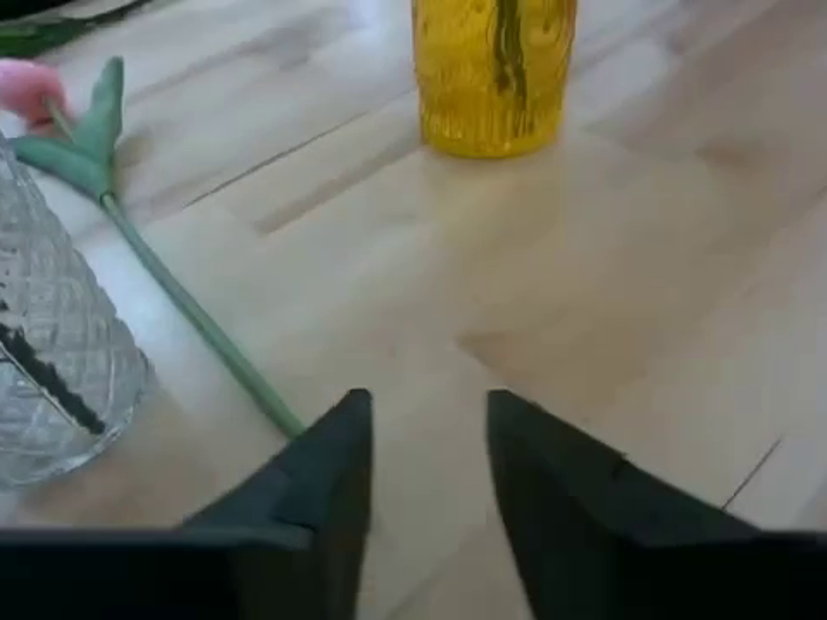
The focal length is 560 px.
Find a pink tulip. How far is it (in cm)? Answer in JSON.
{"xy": [21, 86], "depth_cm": 29.3}
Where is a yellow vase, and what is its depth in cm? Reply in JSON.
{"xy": [491, 43], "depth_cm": 20.1}
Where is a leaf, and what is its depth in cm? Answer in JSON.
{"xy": [97, 130], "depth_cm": 26.5}
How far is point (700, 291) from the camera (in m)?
0.17
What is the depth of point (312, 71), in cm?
31.4
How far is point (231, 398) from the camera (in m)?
0.16
